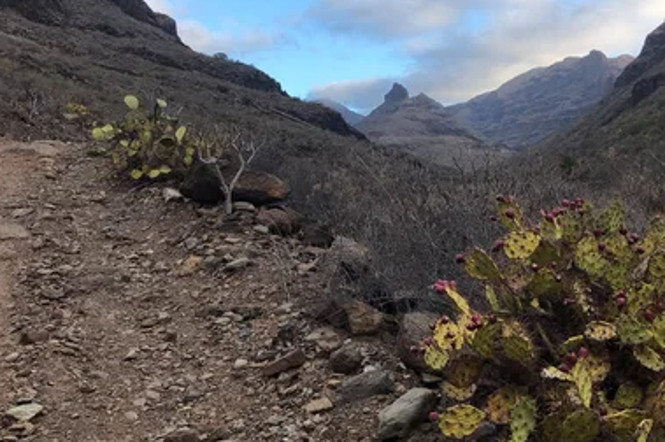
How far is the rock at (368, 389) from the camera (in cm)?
413.7
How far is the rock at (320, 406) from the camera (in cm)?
411.7
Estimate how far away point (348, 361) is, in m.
4.434
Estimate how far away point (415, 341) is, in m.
4.312
